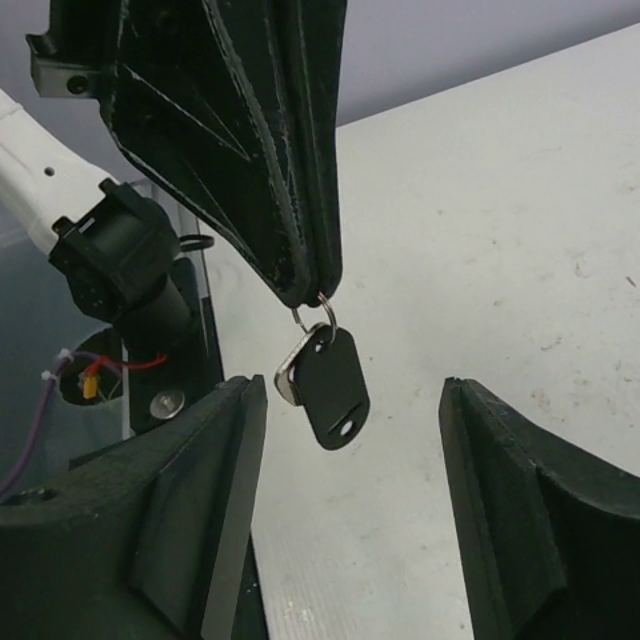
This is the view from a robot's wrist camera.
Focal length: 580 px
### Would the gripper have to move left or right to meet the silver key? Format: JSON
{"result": "left"}

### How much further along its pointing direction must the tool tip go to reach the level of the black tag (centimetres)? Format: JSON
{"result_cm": 1.0}

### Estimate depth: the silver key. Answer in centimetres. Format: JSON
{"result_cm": 16.0}

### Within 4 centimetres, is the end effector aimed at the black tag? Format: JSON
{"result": true}

